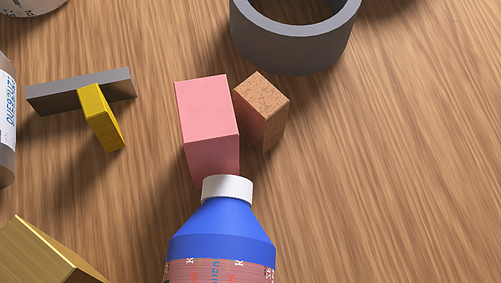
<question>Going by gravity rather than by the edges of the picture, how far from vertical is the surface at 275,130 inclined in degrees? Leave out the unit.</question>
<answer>0</answer>
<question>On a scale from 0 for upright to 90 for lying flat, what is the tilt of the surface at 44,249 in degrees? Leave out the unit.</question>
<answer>90</answer>
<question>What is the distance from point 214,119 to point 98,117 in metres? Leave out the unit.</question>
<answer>0.076</answer>
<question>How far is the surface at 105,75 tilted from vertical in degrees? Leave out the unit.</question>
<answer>90</answer>
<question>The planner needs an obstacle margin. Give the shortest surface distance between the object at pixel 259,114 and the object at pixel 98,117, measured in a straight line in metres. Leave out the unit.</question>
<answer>0.075</answer>
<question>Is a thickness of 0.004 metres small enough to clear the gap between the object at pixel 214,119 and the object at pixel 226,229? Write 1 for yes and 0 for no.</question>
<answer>1</answer>
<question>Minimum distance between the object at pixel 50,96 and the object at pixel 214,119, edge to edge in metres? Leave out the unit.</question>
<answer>0.049</answer>
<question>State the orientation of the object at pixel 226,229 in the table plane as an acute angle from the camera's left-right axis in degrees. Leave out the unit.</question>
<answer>87</answer>
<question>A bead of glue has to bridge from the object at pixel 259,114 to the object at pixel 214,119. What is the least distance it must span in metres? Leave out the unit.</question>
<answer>0.004</answer>
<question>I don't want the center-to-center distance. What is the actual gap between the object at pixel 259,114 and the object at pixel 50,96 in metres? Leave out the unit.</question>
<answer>0.074</answer>
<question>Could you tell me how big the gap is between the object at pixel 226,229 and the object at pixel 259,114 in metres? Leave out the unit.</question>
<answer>0.033</answer>
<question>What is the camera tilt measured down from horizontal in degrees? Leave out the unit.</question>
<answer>65</answer>
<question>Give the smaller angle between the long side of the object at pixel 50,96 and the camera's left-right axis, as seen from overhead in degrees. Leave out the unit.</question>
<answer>14</answer>
